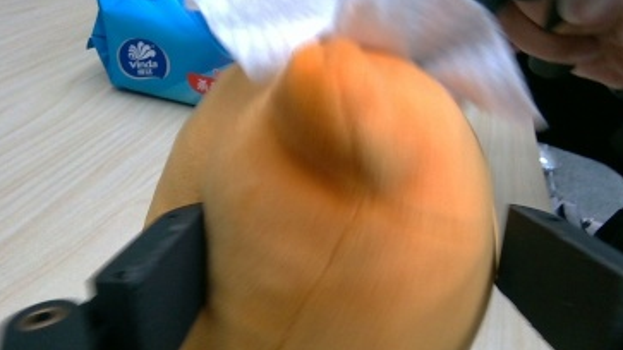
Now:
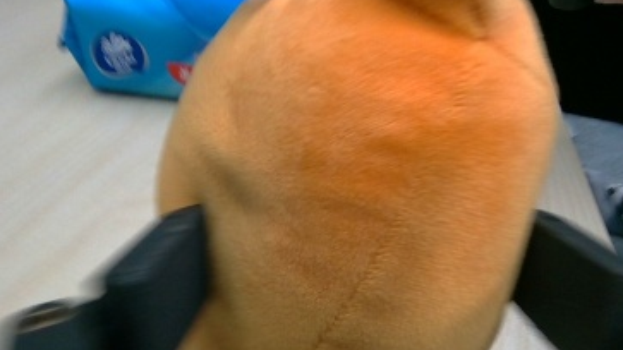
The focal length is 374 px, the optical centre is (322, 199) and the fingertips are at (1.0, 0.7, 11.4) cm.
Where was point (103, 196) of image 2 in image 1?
[120, 191]
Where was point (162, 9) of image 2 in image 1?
[191, 26]
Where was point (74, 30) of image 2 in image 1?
[105, 34]
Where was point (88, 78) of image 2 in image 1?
[111, 78]
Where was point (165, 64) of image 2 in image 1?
[185, 74]
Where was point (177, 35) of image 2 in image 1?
[201, 50]
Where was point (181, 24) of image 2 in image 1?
[206, 41]
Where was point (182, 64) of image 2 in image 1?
[202, 76]
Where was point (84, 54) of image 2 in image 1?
[111, 57]
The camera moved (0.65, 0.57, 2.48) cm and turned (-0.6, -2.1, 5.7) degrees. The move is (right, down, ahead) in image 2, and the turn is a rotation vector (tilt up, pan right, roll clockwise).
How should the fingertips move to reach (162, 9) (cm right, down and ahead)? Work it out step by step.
Match in image 1: (191, 26)
Lens distortion: small
Without the rotation = (191, 26) rotated by (0.6, 2.1, -5.7) degrees = (189, 37)
Parallax in y = 37 - 9 = 28 px
Pixels from centre = 37 - 199 = -162 px
Depth = (focal length * move down - pixels from centre * move ahead) / parallax = (374 * 0.57 - (-162) * 2.48) / 28 = (213.18 - (-401.76)) / 28 = 614.94 / 28 = 22.0 cm
Right of the camera ~ -9.5 cm
Down from the camera ~ -11.3 cm
From the fingertips = (right, down, depth) - fingertips = (-9.5, -11.3, 22.0) - (1.0, 0.7, 11.4) = (-10.5, -12.0, 10.6) cm
Between the fingers? no
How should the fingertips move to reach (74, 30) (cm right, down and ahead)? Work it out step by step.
Match in image 1: (105, 34)
Lens distortion: small
Without the rotation = (105, 34) rotated by (0.6, 2.1, -5.7) degrees = (107, 54)
Parallax in x = 107 - 74 = 33 px
Pixels from centre = 107 - 322 = -215 px
Depth = (focal length * move right - pixels from centre * move ahead) / parallax = (374 * 0.65 - (-215) * 2.48) / 33 = (243.1 - (-533.2)) / 33 = 776.3 / 33 = 23.5 cm
Right of the camera ~ -15.8 cm
Down from the camera ~ -10.8 cm
From the fingertips = (right, down, depth) - fingertips = (-15.8, -10.8, 23.5) - (1.0, 0.7, 11.4) = (-16.8, -11.5, 12.1) cm
Between the fingers? no
